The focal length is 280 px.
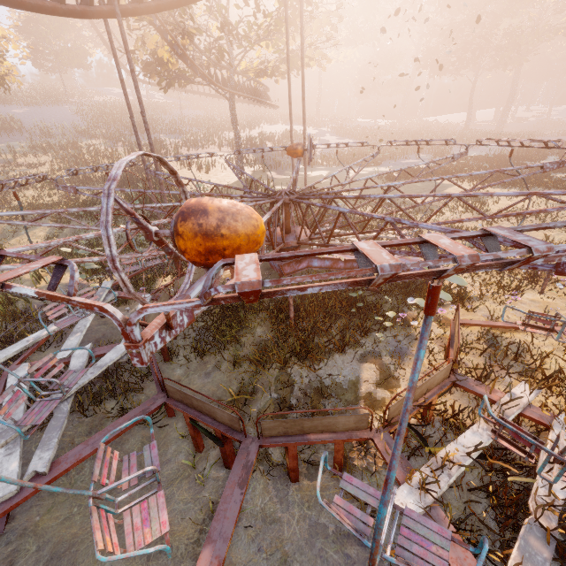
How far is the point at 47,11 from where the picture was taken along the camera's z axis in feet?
30.1

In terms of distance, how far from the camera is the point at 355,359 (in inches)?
244

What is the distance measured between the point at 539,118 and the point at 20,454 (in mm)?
105449

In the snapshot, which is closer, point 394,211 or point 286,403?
point 286,403

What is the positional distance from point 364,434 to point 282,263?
133 inches

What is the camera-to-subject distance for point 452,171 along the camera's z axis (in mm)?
21422

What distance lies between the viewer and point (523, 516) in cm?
380

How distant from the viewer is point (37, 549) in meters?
3.86

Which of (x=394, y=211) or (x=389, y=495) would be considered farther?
(x=394, y=211)

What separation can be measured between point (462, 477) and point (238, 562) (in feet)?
10.4

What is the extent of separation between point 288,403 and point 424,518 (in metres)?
2.72

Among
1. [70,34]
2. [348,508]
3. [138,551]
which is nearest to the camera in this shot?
[138,551]

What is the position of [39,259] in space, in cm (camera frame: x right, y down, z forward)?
(-114, -11, 133)

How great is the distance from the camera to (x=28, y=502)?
4.47 m

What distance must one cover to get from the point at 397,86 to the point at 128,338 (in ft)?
229

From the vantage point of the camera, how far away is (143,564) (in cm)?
362

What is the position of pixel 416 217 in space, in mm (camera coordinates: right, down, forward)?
(6721, -3305, 14195)

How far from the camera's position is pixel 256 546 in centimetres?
373

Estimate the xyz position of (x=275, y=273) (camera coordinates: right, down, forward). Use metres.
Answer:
(-0.29, -0.36, 10.82)

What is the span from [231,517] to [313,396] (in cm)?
278

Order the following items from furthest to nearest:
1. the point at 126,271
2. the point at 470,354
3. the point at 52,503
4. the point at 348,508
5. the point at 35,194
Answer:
the point at 35,194 → the point at 126,271 → the point at 470,354 → the point at 52,503 → the point at 348,508

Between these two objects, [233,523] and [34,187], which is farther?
[34,187]

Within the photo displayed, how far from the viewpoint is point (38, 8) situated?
897 centimetres
